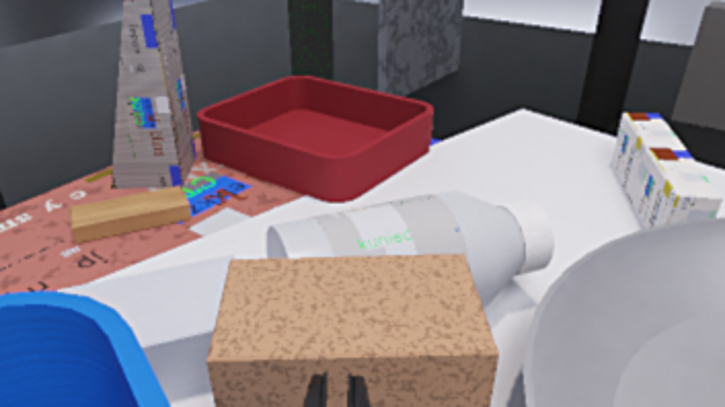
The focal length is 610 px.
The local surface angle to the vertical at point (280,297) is 90 degrees.
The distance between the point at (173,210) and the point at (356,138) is 13.9 centimeters.
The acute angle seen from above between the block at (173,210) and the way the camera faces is 65 degrees.
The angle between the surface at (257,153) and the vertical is 0 degrees.
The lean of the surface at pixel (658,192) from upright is 1 degree.
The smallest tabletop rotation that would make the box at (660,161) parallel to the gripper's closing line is 82 degrees.
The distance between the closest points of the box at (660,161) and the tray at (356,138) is 10.7 centimeters.
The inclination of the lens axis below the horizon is 28 degrees.
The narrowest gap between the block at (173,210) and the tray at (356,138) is 4.5 centimeters.
